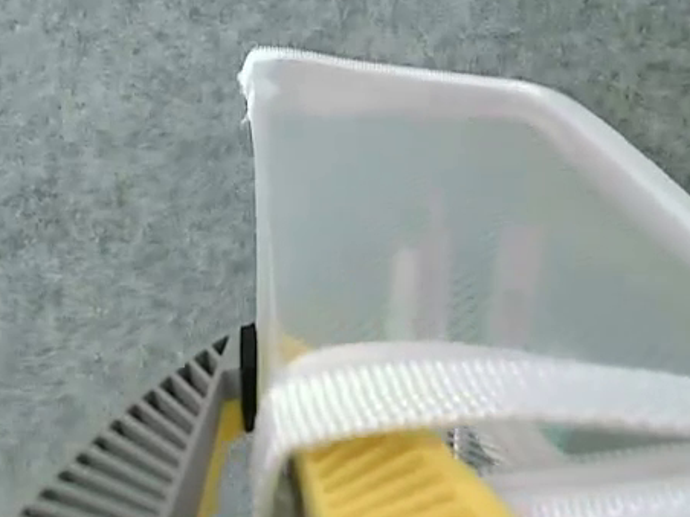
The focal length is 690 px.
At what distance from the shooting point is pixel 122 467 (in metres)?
0.088

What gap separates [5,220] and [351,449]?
0.209 meters

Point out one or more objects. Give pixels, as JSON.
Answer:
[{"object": "translucent white pouch", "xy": [460, 229]}]

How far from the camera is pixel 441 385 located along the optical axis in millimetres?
102

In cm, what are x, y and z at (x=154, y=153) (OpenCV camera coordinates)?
(-7.5, -4.2, 26.7)

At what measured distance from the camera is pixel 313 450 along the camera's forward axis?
9.9 centimetres

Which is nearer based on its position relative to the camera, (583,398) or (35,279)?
(583,398)

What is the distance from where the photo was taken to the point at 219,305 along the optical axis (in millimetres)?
262

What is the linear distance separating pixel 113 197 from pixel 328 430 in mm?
193

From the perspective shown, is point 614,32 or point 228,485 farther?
point 614,32

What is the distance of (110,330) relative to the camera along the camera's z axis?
256 mm

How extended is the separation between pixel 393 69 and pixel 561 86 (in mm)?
72

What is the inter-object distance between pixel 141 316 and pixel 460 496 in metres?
0.194

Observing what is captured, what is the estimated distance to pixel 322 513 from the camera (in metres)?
0.088

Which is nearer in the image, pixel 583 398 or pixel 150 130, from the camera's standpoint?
pixel 583 398

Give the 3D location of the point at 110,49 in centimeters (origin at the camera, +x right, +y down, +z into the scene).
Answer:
(-9.4, -8.4, 27.1)

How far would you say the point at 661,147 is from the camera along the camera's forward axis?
294 millimetres

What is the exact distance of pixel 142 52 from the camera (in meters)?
0.273
